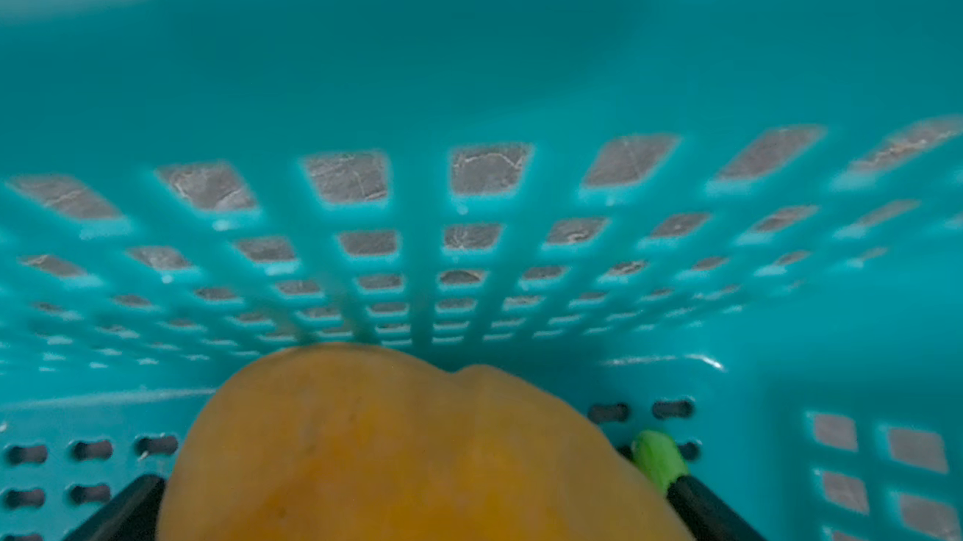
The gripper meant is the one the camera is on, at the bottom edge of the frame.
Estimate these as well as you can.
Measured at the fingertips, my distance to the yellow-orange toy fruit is 3.5 centimeters.
